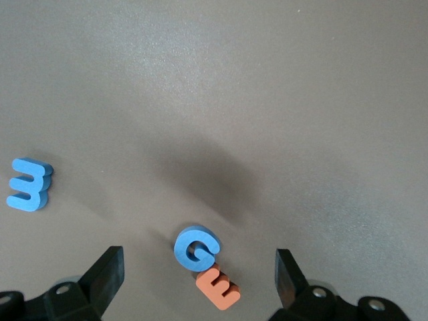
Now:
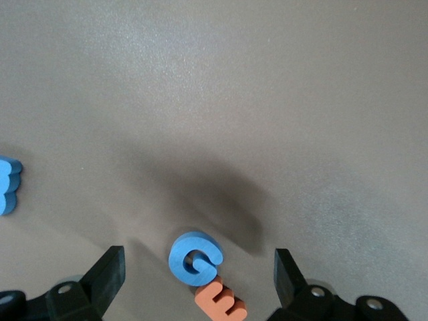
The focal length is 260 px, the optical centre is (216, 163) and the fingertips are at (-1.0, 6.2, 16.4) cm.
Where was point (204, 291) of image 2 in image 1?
[203, 276]
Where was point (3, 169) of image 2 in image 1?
[38, 172]
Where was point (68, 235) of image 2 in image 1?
[90, 227]
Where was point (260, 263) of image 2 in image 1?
[252, 252]
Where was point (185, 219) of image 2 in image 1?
[188, 215]
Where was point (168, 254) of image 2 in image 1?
[173, 244]
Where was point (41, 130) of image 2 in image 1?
[69, 138]
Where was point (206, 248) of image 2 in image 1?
[205, 239]
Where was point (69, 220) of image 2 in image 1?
[91, 214]
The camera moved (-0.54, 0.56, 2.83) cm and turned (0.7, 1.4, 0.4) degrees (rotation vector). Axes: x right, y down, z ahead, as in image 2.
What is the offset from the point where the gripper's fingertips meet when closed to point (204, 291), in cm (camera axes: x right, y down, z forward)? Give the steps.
In image 1: (203, 276)
Lens distortion: small
With the camera's turn undone = (203, 276) rotated by (-0.7, -1.4, -0.4) degrees = (197, 280)
Shift in y = 280 - 291 = -11 px
Pixels from centre = 280 - 163 = 117 px
Depth = (focal length × move down - pixels from centre × move ahead) / shift = (260 × 0.56 - 117 × 2.83) / (-11) = (145.6 - 331.11) / (-11) = -185.51 / (-11) = 16.9 cm
Right of the camera = (x - centre x) × depth / focal length = (204 - 216) × 16.9 / 260 = -0.8 cm
Down from the camera = (y - centre y) × depth / focal length = (291 - 163) × 16.9 / 260 = 8.3 cm
Offset = (right, down, depth) - fingertips = (-0.8, 8.3, 16.9) - (-1.0, 6.2, 16.4) = (0.2, 2.1, 0.5) cm
If I closed now, would that point be between the fingertips? no
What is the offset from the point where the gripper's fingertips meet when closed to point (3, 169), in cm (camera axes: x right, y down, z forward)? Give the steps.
In image 1: (38, 172)
Lens distortion: small
With the camera's turn undone = (38, 172) rotated by (-0.7, -1.4, -0.4) degrees = (28, 177)
Shift in x = 28 - 3 = 25 px
Pixels from centre = 28 - 216 = -188 px
Depth = (focal length × move right - pixels from centre × move ahead) / shift = (260 × (-0.54) - (-188) × 2.83) / 25 = (-140.4 - (-532.04)) / 25 = 391.64 / 25 = 15.7 cm
Right of the camera = (x - centre x) × depth / focal length = (3 - 216) × 15.7 / 260 = -12.9 cm
Down from the camera = (y - centre y) × depth / focal length = (169 - 163) × 15.7 / 260 = 0.4 cm
Offset = (right, down, depth) - fingertips = (-12.9, 0.4, 15.7) - (-1.0, 6.2, 16.4) = (-11.9, -5.8, -0.7) cm
If I closed now, would that point be between the fingertips? no
